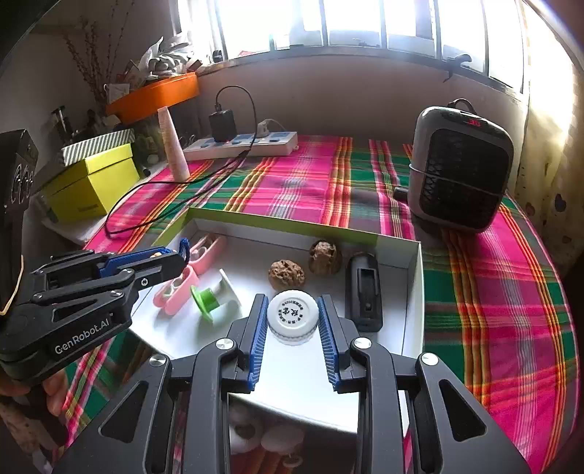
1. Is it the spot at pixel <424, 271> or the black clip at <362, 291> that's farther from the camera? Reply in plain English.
Looks like the spot at pixel <424, 271>.
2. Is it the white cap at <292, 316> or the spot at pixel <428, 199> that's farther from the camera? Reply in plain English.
Looks like the spot at pixel <428, 199>.
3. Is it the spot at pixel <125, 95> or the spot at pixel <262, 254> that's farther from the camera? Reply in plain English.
Looks like the spot at pixel <125, 95>.
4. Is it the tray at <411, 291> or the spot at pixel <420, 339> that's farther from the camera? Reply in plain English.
Looks like the tray at <411, 291>.
